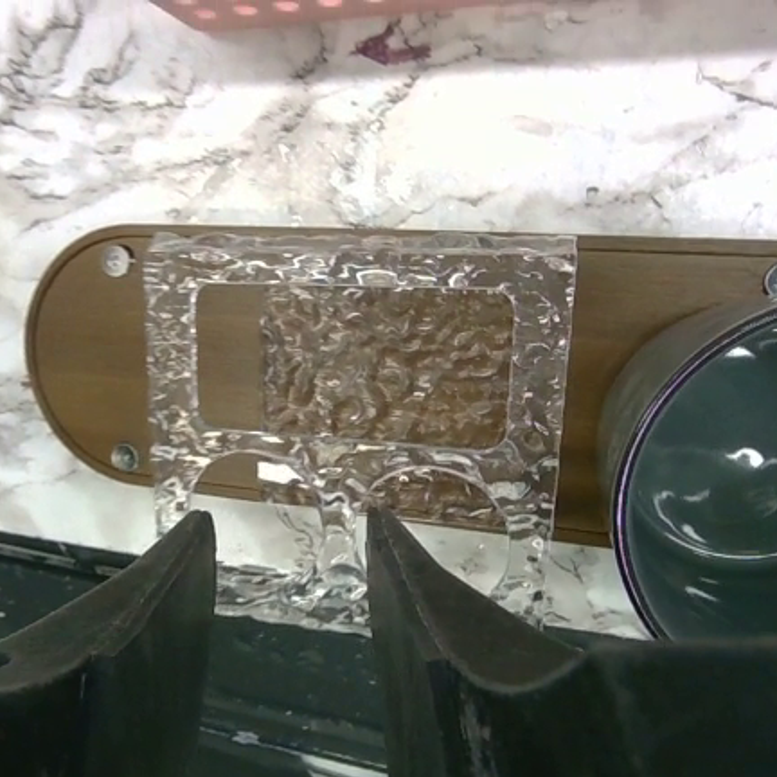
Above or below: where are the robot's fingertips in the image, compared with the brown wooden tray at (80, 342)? below
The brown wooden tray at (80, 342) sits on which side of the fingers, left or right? left
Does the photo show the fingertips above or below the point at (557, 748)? above
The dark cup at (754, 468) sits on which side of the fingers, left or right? right
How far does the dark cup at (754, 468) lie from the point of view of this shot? approx. 21.0 cm
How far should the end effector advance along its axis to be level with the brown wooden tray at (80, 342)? approx. 12.6 cm
